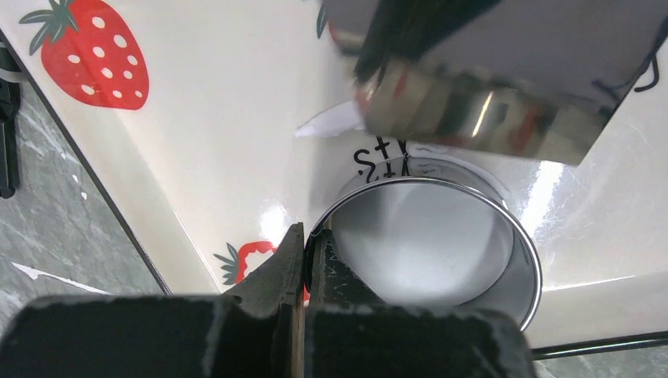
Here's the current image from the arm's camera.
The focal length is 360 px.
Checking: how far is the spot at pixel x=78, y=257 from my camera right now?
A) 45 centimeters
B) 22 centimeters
B) 22 centimeters
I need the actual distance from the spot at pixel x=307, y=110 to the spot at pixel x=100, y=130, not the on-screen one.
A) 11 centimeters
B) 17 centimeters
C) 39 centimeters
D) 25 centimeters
A) 11 centimeters
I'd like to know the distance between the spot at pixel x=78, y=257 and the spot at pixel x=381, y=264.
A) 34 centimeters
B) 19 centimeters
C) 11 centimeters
B) 19 centimeters
